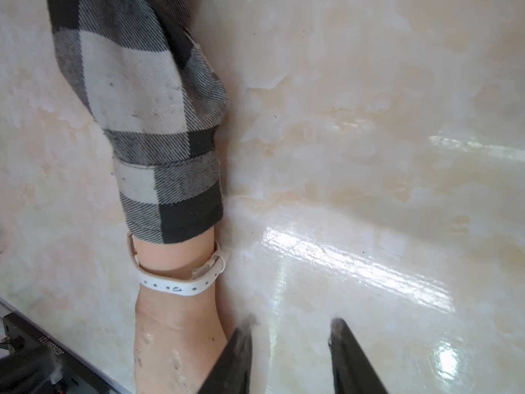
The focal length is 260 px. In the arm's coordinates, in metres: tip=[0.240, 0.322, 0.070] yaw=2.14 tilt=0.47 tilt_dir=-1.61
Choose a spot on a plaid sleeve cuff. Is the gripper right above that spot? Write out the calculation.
Plaid sleeve cuff: pixel (141, 77)
Where the gripper would land: (326, 267)
Error right in the image ≈ -0.069 m
Error up in the image ≈ 0.092 m
Image right, in the arm's axes = (cos(yaw), sin(yaw)) = (cos(2.14), sin(2.14)) = (-0.539, 0.842)
Image up, in the arm's axes = (-sin(yaw), cos(yaw)) = (-0.842, -0.539)
Move = error right * image right + error up * image up = -0.069 * (-0.539, 0.842) + 0.092 * (-0.842, -0.539) = (-0.040, -0.108) m
Goal = tip + move = (0.240, 0.322) + (-0.040, -0.108) = (0.200, 0.214) m
Distance to move = sqrt((-0.040)^2 + (-0.108)^2) = 0.115 m
Lined up (within 0.02 m)? 0.115 >= 0.02, so no
